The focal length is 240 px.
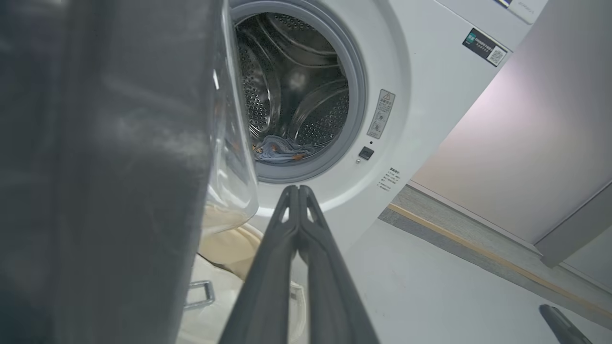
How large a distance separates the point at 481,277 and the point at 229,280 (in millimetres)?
1300

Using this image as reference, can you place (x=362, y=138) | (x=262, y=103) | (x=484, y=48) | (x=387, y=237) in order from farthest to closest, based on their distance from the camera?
1. (x=387, y=237)
2. (x=262, y=103)
3. (x=362, y=138)
4. (x=484, y=48)

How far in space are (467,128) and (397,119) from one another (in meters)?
1.195

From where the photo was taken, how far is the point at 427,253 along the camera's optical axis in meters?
1.124

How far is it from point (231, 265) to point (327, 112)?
20.51 inches

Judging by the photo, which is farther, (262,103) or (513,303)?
(513,303)

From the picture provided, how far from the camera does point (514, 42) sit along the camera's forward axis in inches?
12.48

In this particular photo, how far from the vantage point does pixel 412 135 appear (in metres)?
0.400

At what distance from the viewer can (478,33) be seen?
0.318 m

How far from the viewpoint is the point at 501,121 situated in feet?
4.152

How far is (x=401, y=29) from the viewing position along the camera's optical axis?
1.082 ft

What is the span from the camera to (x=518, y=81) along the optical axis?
116.2cm

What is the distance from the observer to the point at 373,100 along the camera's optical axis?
0.397 m

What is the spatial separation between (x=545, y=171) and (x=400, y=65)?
1631 mm

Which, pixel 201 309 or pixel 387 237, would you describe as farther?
pixel 387 237

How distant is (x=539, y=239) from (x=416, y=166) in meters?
1.855

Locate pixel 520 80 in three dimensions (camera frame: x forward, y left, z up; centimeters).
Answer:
(115.8, -110.4, 44.0)

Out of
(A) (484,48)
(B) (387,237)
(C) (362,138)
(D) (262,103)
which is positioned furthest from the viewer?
(B) (387,237)

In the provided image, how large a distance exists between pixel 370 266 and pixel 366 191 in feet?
1.880

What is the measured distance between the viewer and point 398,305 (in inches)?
31.70

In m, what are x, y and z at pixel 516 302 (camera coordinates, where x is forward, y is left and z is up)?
(1.125, -1.059, -0.684)

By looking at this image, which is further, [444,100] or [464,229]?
[464,229]

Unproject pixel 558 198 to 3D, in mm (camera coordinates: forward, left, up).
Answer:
(1405, -1593, -204)
